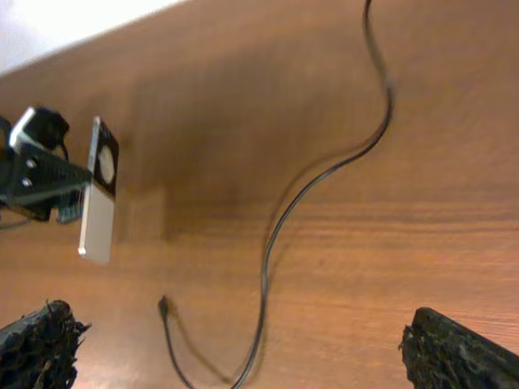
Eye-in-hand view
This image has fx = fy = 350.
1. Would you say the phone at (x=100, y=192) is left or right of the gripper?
Left.
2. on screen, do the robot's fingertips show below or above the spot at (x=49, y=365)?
Above.
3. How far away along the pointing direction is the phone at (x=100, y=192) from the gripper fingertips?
296 mm.
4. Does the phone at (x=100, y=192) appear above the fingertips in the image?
Yes.
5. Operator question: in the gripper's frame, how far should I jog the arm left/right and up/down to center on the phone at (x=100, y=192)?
170 mm left, then 97 mm down.
